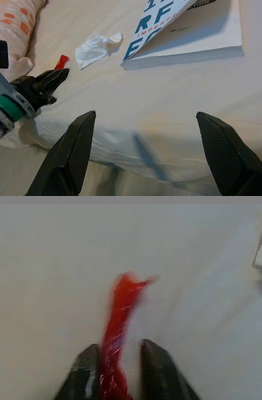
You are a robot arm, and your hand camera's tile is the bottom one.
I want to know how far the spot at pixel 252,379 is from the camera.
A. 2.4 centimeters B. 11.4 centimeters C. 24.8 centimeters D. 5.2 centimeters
B
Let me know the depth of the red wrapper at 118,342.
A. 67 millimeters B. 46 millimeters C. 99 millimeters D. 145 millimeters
C
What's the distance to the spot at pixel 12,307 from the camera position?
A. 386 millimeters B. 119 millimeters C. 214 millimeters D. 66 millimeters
B
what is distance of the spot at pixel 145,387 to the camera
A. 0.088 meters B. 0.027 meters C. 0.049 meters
A
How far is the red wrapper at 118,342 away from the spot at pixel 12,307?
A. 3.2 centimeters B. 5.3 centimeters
B
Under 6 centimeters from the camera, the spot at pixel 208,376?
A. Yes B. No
B
